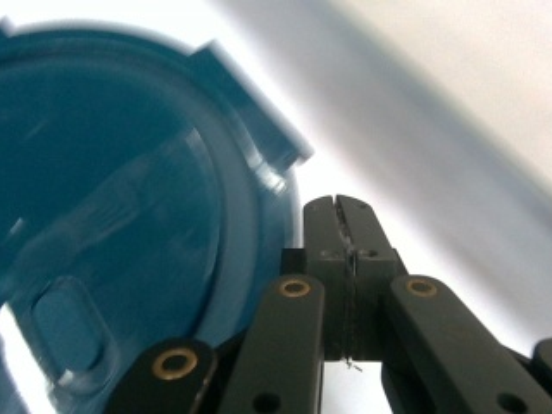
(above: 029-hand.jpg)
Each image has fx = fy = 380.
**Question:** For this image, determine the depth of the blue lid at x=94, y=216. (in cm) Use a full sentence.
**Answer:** The distance from the camera to the blue lid at x=94, y=216 is 9.9cm.

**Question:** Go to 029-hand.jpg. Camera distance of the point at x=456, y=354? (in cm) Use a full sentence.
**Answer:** The picture puts the point at x=456, y=354 at a depth of 5.1cm.

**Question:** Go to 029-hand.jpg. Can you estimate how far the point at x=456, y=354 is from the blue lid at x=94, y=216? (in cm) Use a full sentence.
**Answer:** The distance of the blue lid at x=94, y=216 from the point at x=456, y=354 is about 8.8cm.

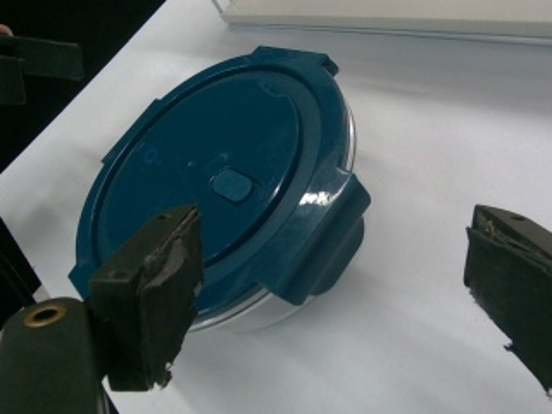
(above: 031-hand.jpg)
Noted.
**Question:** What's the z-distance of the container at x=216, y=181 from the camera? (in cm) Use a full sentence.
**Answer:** As far as I can tell, the container at x=216, y=181 is 16.0cm from the camera.

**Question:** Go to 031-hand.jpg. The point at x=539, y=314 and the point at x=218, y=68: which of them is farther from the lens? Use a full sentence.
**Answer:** Of the point at x=539, y=314 and the point at x=218, y=68, the one sitting further away is the point at x=218, y=68.

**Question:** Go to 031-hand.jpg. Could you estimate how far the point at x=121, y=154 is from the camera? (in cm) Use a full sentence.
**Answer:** The distance between the lens and the point at x=121, y=154 is 21.2cm.

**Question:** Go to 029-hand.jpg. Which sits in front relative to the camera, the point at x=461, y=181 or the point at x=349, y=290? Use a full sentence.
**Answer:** For the point at x=461, y=181 versus the point at x=349, y=290, closer to the camera is the point at x=349, y=290.

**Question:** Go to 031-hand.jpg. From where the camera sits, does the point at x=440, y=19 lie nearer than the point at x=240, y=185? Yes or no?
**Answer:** no

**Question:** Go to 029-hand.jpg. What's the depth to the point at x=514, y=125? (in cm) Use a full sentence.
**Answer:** The point at x=514, y=125 sits 16.7cm from the camera.

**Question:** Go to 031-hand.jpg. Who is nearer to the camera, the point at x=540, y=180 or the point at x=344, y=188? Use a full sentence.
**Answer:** Out of the point at x=540, y=180 and the point at x=344, y=188, closest to the camera is the point at x=344, y=188.

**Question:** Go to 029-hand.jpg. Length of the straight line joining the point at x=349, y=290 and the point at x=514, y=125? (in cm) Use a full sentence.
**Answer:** As the crow flies, the point at x=349, y=290 to the point at x=514, y=125 is 14.3cm.

